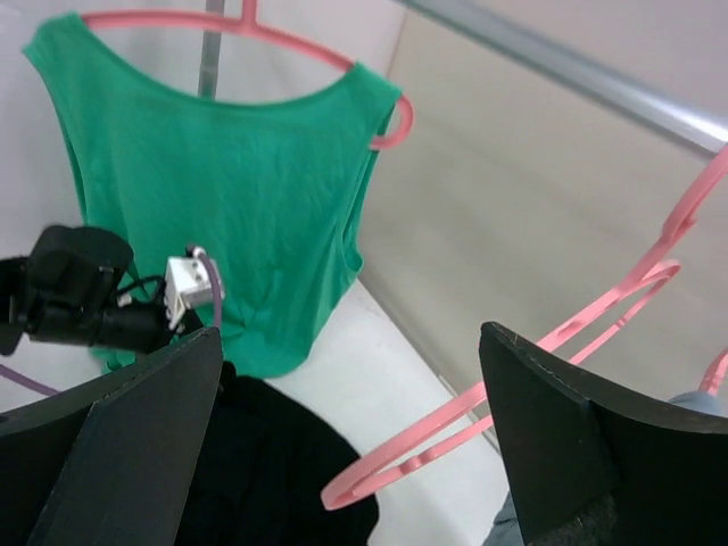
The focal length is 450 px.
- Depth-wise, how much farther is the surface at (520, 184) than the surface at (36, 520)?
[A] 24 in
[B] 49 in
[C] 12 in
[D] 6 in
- [A] 24 in
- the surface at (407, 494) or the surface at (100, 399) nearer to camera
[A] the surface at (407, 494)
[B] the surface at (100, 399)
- [B] the surface at (100, 399)
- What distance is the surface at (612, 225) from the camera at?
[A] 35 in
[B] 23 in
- [B] 23 in
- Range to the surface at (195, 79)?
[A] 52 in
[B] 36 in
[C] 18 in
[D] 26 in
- [D] 26 in
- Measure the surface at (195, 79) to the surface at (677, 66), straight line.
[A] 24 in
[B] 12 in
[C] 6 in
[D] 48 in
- [A] 24 in
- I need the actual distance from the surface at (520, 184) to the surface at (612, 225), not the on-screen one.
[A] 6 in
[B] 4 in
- [A] 6 in
